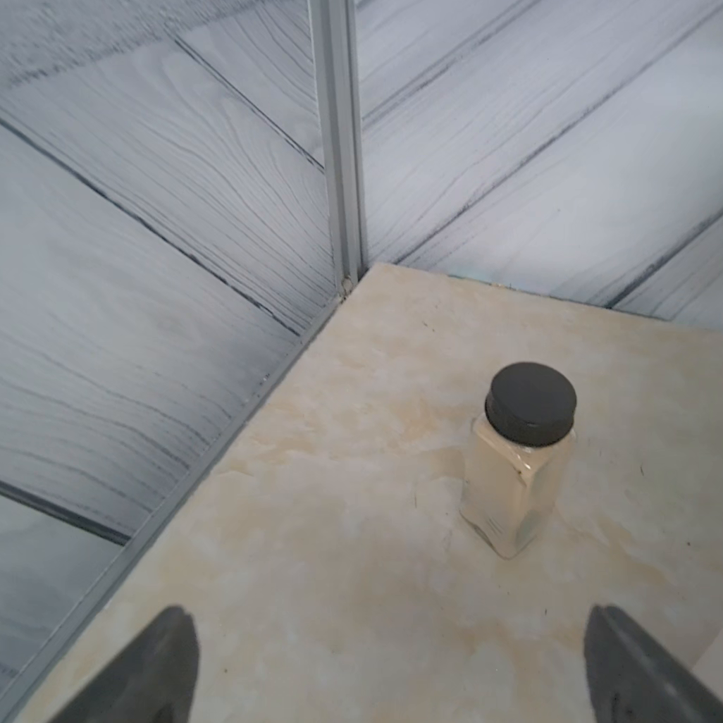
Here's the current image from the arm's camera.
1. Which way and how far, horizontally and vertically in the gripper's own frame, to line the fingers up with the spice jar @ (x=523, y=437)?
Right by 68mm, then down by 43mm.
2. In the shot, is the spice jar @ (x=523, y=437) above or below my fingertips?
Above.
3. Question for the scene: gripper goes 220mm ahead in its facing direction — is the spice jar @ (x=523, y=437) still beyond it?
No.
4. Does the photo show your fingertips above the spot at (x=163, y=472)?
No.
